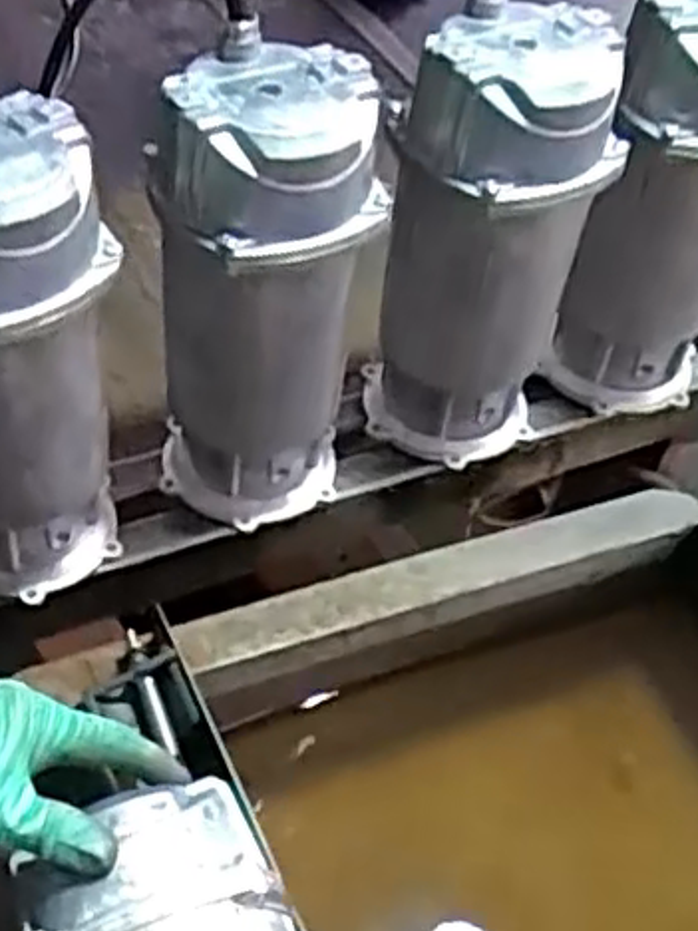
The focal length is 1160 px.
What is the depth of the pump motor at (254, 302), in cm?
75.3
